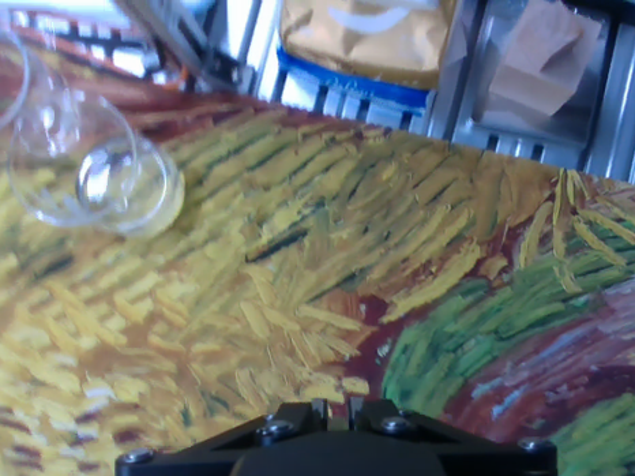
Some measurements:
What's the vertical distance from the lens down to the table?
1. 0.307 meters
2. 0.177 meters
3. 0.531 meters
3
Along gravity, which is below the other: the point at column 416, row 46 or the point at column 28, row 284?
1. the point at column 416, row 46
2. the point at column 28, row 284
2
